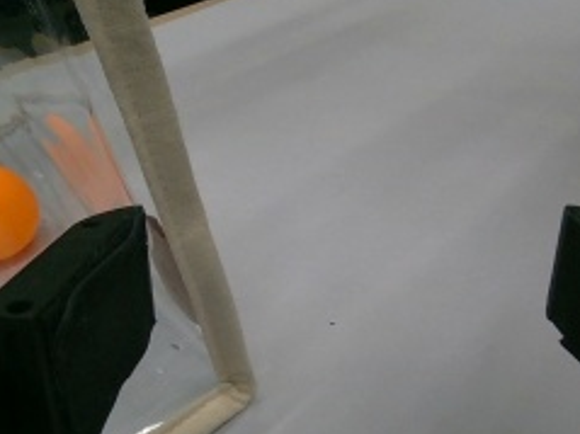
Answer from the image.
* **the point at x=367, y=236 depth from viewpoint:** 8.5in
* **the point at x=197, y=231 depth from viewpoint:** 5.1in
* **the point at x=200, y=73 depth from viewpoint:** 14.7in
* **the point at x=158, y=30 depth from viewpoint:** 18.1in
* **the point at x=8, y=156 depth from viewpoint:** 11.8in
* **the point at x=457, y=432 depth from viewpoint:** 5.7in
